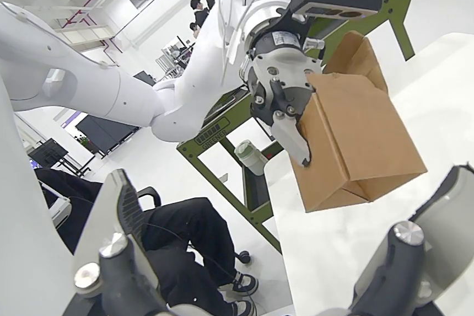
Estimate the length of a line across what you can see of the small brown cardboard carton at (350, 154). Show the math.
Physical size ≈ 13.5 cm
Opposite edges: (314, 73), (371, 201)
Size in the image = √((371 - 314)² + (201 - 73)²) = 140 px
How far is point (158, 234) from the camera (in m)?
1.002
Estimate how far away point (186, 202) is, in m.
1.070
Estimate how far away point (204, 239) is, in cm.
105.5
